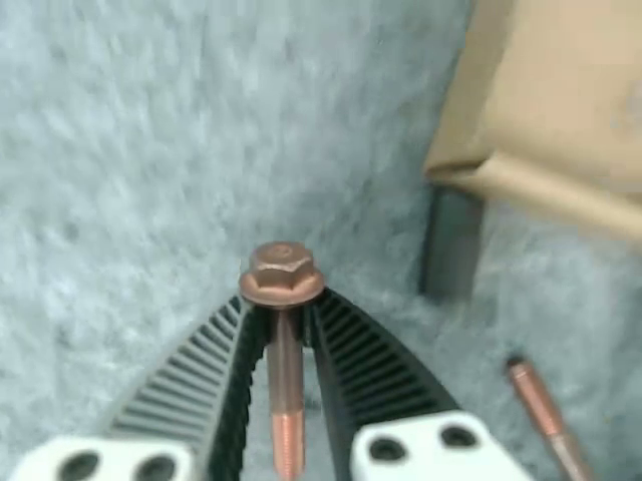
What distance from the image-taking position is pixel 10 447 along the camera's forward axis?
14.2 cm

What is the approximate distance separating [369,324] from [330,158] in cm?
5.8

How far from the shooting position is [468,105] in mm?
128

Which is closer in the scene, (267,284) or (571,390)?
(267,284)

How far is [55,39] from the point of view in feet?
0.45

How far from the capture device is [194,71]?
0.456ft

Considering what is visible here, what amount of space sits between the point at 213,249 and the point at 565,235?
0.11 metres

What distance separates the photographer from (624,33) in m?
0.14

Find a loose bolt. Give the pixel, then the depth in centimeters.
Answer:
(540,406), 14.9 centimeters

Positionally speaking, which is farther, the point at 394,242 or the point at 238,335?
the point at 394,242

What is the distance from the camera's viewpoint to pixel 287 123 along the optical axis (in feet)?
0.46

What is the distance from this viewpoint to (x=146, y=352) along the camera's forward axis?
14.3cm

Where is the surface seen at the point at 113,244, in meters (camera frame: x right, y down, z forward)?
(-0.063, 0.000, 0.141)

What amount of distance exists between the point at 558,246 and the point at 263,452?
0.12 m

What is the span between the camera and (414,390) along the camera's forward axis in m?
0.09

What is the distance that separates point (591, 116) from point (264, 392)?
5.33 inches

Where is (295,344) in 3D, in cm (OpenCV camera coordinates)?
(-0.6, 2.6, 11.8)
